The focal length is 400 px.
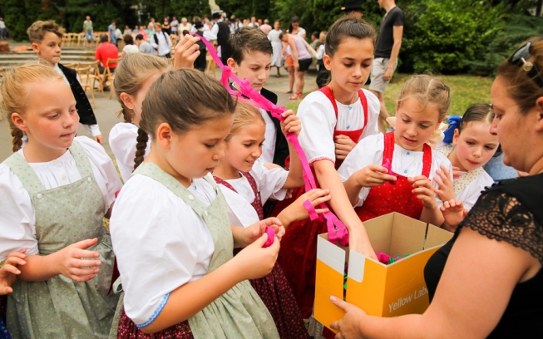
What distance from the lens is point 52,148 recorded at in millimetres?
1870

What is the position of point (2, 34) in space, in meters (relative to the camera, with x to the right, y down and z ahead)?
(-19.15, -9.64, 27.61)

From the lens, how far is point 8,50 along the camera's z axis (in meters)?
18.8

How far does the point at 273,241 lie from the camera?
156 centimetres

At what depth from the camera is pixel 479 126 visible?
247 centimetres

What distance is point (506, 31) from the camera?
12.7 m

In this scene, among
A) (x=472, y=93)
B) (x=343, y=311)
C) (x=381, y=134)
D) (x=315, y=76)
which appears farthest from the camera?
(x=315, y=76)

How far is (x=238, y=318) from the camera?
1556 mm

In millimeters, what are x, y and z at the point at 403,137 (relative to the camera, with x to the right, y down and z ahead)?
(765, -186, 2309)

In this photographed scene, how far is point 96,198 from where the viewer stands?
1.97 meters

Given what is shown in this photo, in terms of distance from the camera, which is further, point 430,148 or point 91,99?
point 91,99

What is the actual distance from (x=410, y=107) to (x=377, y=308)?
3.80ft

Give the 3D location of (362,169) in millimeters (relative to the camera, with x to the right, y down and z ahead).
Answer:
(483, 2, 2104)

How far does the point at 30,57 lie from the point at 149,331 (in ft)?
69.5

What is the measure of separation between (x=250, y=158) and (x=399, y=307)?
3.33 ft

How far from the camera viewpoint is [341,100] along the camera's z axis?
8.08 feet

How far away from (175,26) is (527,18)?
1838 cm

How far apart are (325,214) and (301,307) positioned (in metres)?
0.93

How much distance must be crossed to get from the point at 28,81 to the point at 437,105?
2.09 m

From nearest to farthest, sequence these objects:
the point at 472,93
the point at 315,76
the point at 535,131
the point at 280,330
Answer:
the point at 535,131 < the point at 280,330 < the point at 472,93 < the point at 315,76

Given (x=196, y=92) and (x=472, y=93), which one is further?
(x=472, y=93)

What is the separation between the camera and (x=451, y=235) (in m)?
1.80
